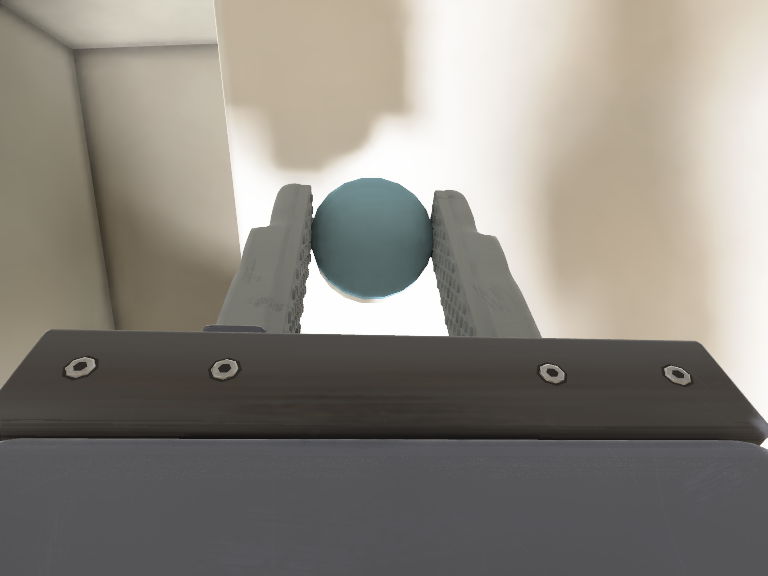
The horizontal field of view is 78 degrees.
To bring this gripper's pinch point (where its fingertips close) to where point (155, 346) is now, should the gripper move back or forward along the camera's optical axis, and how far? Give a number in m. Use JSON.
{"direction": "back", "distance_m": 0.088}

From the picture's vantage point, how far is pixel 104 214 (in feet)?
3.40

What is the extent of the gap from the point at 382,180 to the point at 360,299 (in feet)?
0.13

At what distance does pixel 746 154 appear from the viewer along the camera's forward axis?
0.26m

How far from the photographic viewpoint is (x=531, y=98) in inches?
9.59

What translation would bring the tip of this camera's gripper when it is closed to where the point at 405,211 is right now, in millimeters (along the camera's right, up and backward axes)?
(11, -1, 8)

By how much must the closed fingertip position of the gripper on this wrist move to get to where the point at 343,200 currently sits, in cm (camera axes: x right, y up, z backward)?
(-0.9, 0.3, 0.9)

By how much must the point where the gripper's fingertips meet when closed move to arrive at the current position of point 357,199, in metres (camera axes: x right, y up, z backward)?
(-0.004, 0.003, 0.009)

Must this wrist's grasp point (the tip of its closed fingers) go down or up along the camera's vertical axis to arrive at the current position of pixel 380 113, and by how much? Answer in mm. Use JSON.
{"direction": "up", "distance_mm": 62}

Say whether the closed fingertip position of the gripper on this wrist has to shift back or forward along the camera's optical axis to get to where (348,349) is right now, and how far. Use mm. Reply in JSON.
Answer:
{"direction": "back", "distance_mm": 86}

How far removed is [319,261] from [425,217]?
1.46 inches

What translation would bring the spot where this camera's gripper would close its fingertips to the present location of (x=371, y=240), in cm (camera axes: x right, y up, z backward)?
(0.0, -1.0, 1.1)

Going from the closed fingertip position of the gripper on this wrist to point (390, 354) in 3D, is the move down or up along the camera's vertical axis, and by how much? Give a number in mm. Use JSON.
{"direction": "down", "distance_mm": 36}

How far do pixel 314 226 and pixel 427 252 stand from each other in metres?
0.04

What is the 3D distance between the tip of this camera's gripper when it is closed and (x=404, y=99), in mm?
104

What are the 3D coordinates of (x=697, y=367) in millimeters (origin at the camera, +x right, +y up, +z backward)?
(52, -13, -78)

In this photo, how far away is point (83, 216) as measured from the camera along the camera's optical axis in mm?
979

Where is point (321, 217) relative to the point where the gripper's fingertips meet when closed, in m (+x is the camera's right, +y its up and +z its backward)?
(-0.016, -0.003, 0.011)

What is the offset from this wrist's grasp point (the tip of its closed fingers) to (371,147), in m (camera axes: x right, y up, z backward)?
(-0.002, 0.046, -0.078)

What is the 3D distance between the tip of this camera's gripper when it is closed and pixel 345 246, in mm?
19
